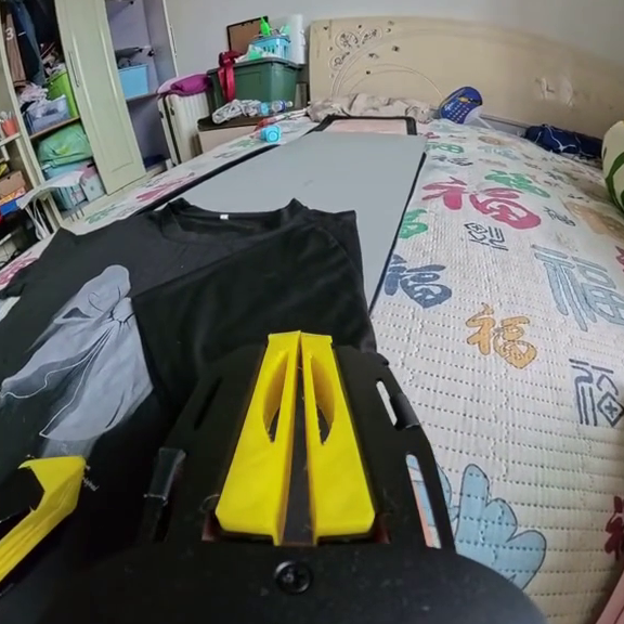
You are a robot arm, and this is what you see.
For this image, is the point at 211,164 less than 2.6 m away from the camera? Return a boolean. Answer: true
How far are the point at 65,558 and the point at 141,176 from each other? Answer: 4.13 m
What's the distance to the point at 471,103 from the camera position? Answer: 1.98 m
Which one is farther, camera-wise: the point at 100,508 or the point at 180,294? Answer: the point at 180,294
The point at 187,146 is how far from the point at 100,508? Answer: 3.39 m
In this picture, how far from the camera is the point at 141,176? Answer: 3.27 m
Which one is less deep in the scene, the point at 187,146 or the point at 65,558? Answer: the point at 65,558
